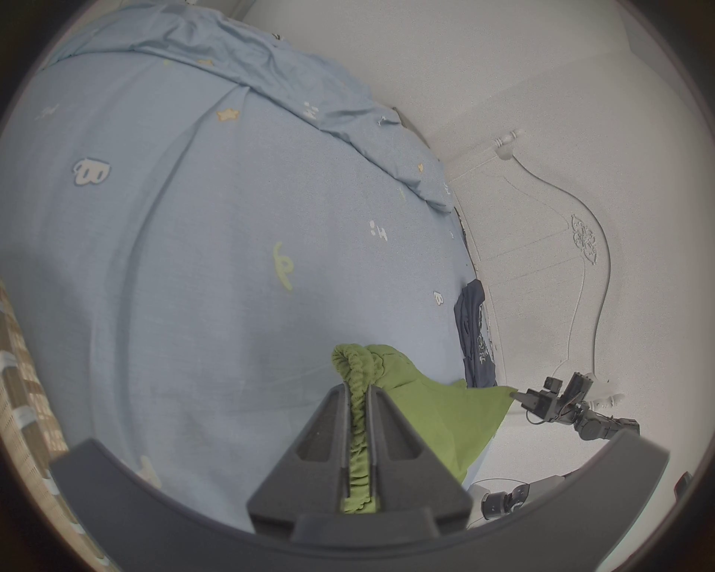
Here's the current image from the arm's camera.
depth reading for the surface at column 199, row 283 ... 132mm
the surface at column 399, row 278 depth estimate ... 344mm
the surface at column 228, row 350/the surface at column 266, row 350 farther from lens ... the surface at column 266, row 350
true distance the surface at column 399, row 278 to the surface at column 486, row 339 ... 651mm
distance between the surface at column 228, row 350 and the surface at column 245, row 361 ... 18mm
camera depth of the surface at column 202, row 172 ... 149mm
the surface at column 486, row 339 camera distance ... 717mm
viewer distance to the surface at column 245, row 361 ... 143mm
